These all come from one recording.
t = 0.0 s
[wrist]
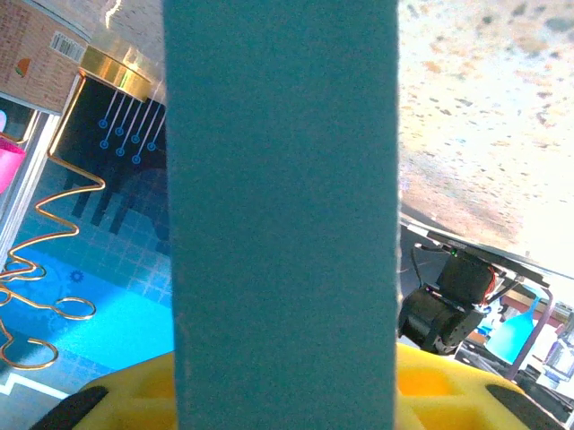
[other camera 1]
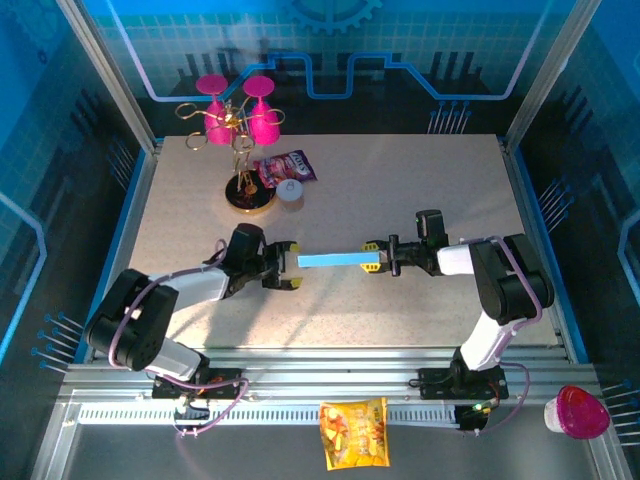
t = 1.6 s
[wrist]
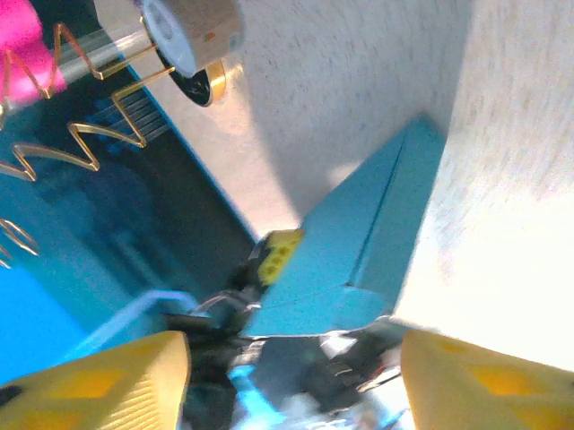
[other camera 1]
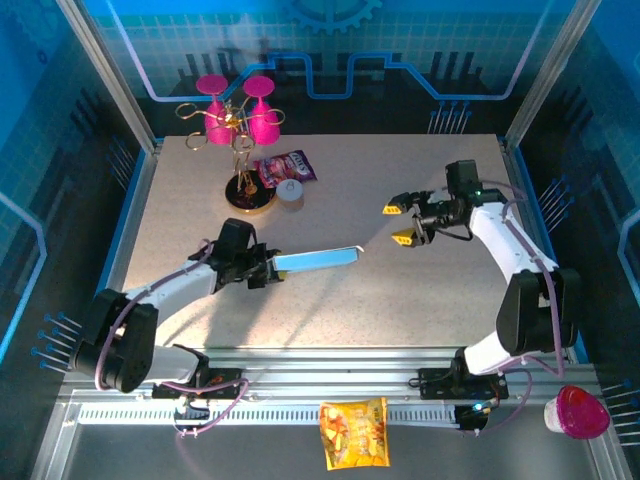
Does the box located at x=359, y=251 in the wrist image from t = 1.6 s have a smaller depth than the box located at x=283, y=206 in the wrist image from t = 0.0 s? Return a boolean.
False

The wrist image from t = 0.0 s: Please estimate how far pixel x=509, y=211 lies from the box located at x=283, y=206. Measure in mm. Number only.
153

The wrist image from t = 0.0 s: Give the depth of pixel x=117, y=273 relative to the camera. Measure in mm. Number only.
787

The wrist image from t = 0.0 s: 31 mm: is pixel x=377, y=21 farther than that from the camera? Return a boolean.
True

